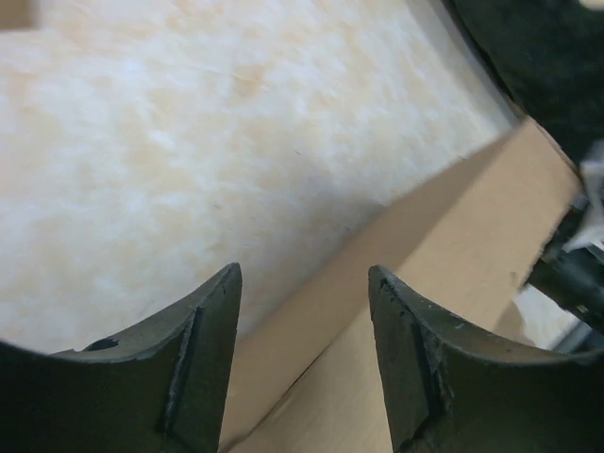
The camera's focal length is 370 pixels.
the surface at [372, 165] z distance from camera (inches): 16.9
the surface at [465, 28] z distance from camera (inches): 22.1
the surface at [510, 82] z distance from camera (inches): 20.7
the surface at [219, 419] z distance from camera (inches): 4.5
